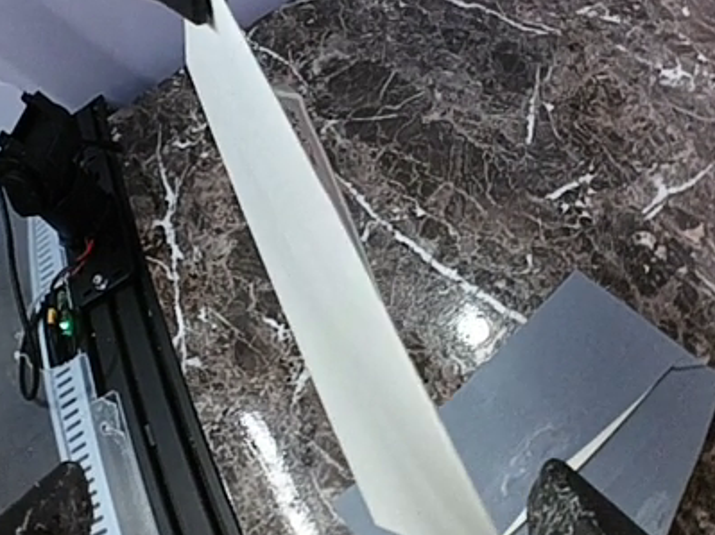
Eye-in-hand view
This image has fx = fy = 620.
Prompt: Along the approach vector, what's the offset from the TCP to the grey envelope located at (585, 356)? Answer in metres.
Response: 0.201 m

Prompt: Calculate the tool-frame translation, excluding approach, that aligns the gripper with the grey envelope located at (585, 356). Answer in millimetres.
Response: Right 168 mm, down 153 mm

